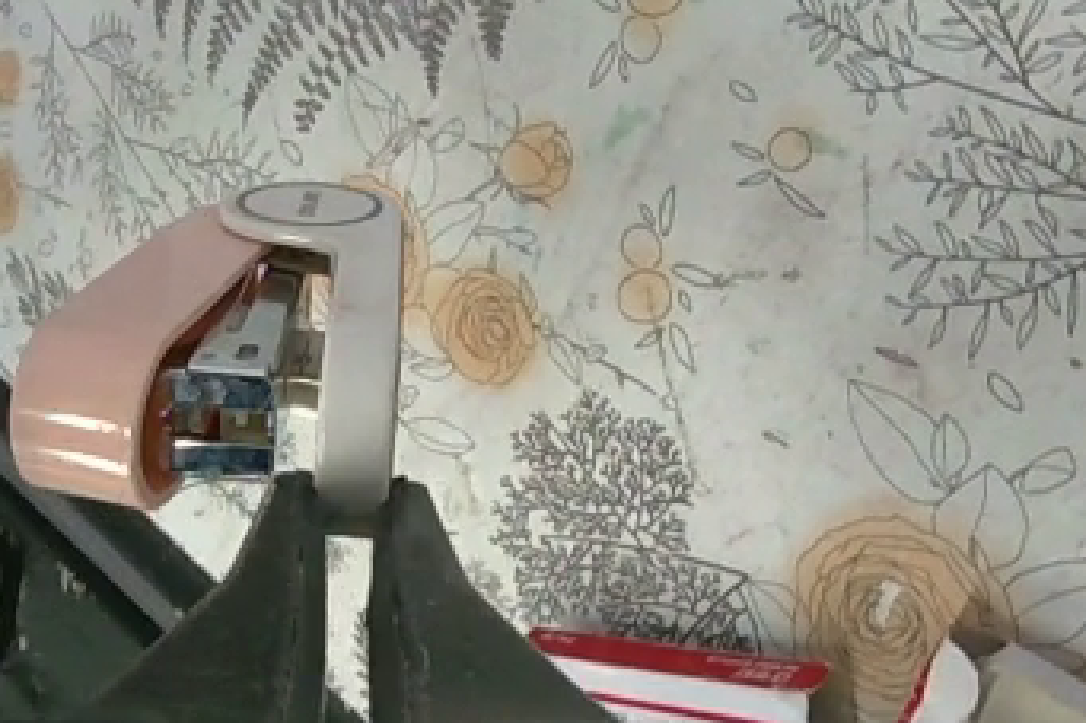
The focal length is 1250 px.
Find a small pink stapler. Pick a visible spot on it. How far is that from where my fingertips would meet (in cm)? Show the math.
Where the fingertips would meet: pixel (355, 514), depth ≈ 14.9 cm
Small pink stapler: pixel (154, 390), depth ≈ 13.7 cm
Ahead = object depth - fingertip depth = 13.7 - 14.9 = -1.2 cm
Right of the fingertips ≈ -2.2 cm
Down from the fingertips ≈ -1.5 cm
Straight-line distance = √(ahead² + right² + down²) = √((-1.2)² + (-2.2)² + (-1.5)²) = 2.9 cm
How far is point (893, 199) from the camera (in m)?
0.22
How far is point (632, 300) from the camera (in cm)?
25.8
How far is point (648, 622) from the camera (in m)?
0.26
